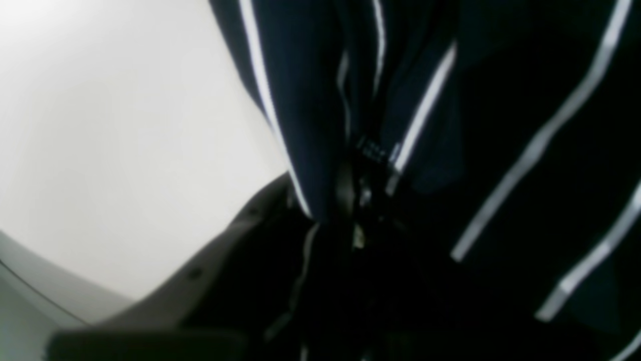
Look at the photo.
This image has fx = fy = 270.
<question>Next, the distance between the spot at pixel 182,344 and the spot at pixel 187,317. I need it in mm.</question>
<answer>14</answer>
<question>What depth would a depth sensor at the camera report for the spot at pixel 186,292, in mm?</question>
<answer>56</answer>
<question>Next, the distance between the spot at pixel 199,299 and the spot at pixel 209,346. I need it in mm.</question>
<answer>18</answer>
